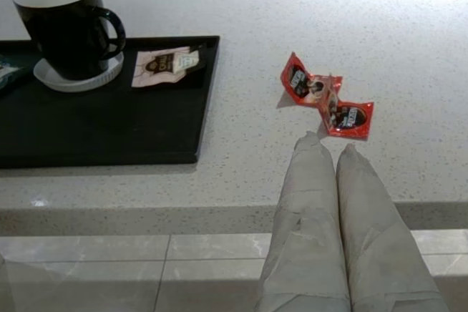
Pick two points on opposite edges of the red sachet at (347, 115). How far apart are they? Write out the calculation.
Actual size ≈ 5.6 cm
Edge pixels: (318, 110), (370, 119)
Size in pixels = √((370 − 318)² + (119 − 110)²) = 53 px
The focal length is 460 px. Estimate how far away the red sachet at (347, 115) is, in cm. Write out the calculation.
Depth = focal length × actual size / size in pixels = 460 × 5.6 / 53 = 48.6 cm
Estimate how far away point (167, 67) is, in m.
0.554
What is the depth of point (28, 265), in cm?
148.5
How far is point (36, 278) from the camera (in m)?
1.452
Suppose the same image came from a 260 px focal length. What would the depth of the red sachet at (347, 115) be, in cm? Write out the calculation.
Depth = focal length × actual size / size in pixels = 260 × 5.6 / 53 = 27.5 cm
